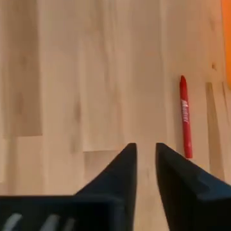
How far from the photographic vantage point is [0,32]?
239 mm

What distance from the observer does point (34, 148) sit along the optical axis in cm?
23.2

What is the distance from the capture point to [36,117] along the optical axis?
233 millimetres

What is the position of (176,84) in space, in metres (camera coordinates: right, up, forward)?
(0.066, 0.033, 0.221)

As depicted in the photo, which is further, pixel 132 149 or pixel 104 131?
pixel 104 131

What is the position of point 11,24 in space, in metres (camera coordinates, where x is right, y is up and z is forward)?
(-0.116, 0.101, 0.239)

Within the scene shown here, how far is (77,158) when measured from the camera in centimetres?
22.8

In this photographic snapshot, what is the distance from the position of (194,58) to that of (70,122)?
151mm

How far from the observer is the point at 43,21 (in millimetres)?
235

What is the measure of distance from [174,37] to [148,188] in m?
0.166

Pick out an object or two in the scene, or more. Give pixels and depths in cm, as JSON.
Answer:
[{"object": "red crayon", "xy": [185, 115], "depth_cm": 21.7}]

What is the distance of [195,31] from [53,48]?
0.513ft

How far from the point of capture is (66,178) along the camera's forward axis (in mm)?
228

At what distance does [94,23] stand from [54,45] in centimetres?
4.9

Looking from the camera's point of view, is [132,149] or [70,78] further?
[70,78]

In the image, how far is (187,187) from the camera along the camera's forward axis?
62 mm

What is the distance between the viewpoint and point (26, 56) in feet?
0.774
